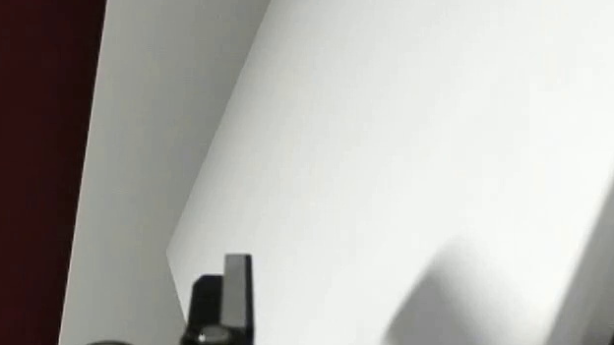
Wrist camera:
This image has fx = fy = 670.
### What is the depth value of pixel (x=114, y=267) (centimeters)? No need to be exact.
roughly 124cm

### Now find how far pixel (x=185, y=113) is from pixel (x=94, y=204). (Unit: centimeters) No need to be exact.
roughly 24cm

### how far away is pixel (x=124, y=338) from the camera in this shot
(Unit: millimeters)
roughly 1245mm

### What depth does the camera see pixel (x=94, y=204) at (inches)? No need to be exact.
roughly 48in

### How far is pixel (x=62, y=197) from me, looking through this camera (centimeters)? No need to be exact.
roughly 139cm

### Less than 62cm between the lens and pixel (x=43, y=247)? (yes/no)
no

